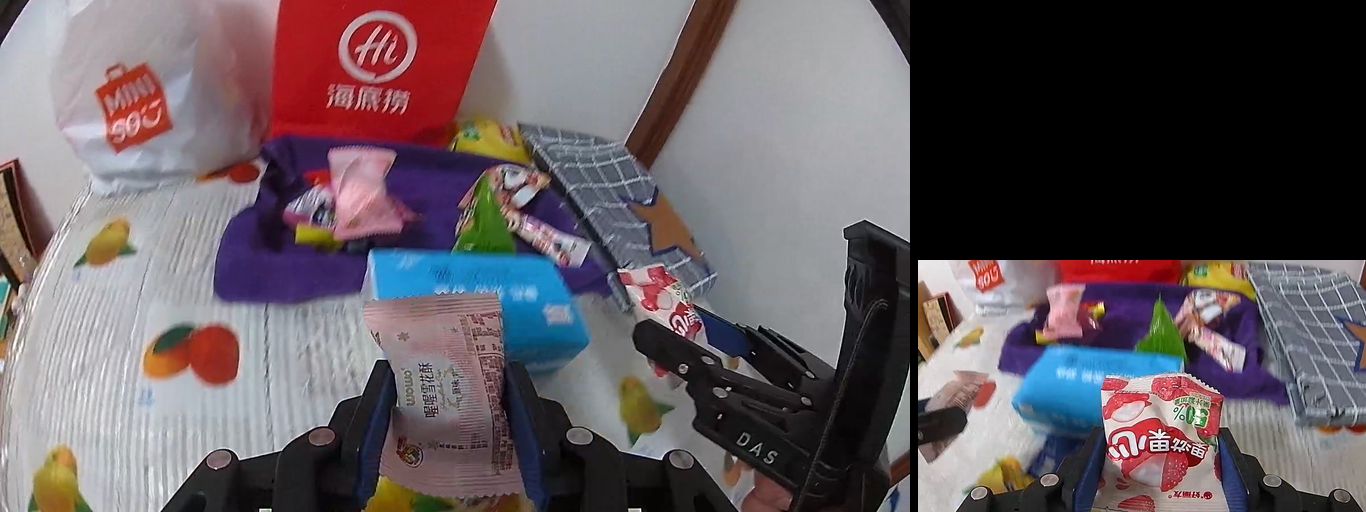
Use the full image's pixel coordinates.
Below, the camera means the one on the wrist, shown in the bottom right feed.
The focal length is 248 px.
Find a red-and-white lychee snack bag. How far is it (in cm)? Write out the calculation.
Pixel: (1160, 438)
Edges: (1106, 443), (1217, 445)
Apparent span = sqrt((1217 - 1106)**2 + (445 - 443)**2) = 111 px
True span ~ 4.7 cm
Distance = focal length * true span / apparent span = 248 * 4.7 / 111 = 10.5 cm
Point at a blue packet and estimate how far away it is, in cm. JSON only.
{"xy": [1048, 454], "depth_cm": 20.3}
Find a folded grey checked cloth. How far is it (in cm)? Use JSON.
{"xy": [1336, 338], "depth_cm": 30.6}
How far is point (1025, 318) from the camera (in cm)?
41.9
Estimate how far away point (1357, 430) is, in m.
0.216
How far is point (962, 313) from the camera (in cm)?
65.5
